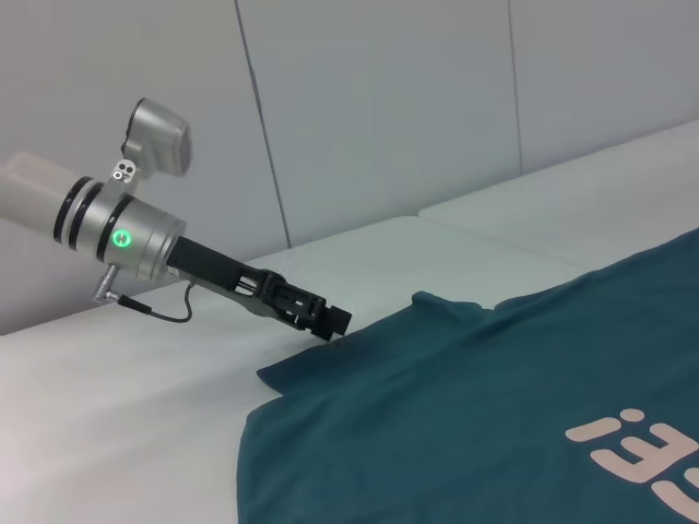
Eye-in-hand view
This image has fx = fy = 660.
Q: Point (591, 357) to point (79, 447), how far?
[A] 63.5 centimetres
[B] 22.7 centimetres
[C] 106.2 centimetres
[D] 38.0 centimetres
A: [D] 38.0 centimetres
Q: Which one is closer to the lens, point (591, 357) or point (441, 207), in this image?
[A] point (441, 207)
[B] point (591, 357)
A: [B] point (591, 357)
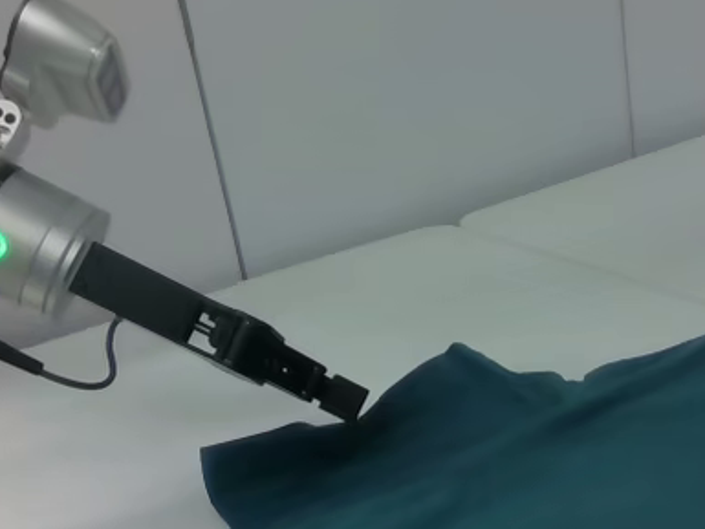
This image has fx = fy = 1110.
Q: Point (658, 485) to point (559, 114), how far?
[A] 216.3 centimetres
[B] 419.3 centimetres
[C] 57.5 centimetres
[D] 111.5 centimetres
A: [C] 57.5 centimetres
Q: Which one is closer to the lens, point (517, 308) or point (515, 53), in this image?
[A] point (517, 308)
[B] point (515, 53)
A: [A] point (517, 308)
